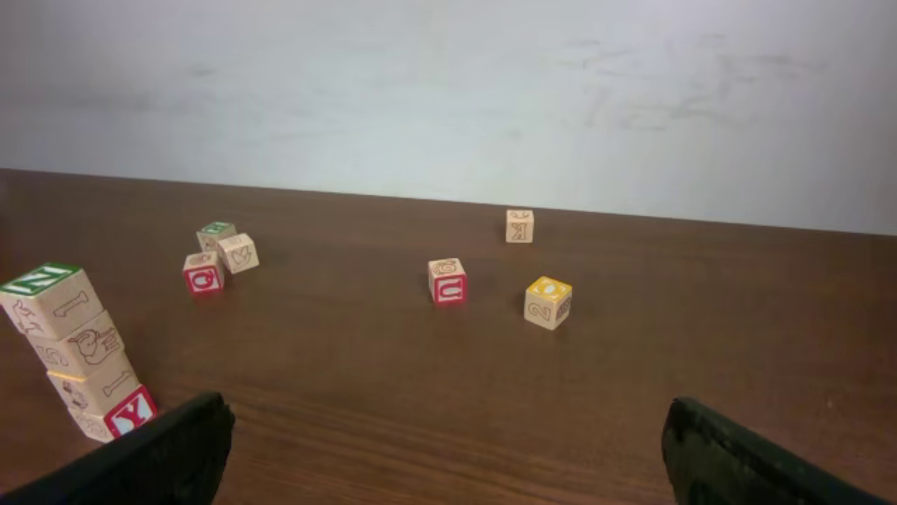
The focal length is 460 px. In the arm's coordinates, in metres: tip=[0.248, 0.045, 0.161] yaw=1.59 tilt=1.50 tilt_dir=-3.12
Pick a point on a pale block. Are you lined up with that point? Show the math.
Pale block: at (51, 302)
Where the gripper would land if it went straight down: below the picture
Error right in the picture ≈ -0.216 m
Error up in the picture ≈ 0.132 m
Picture right, in the arm's axes = (cos(yaw), sin(yaw)) = (cos(1.59), sin(1.59)) = (-0.019, 1.000)
Picture up, in the arm's axes = (-sin(yaw), cos(yaw)) = (-1.000, -0.019)
Move = error right × picture right + error up × picture up = -0.216 × (-0.019, 1.000) + 0.132 × (-1.000, -0.019) = (-0.128, -0.219) m
New position = tip + move = (0.248, 0.045) + (-0.128, -0.219) = (0.120, -0.174) m
Distance to move = √((-0.128)² + (-0.219)²) = 0.254 m
Lined up (within 0.02 m)? 0.254 ≥ 0.02, so no
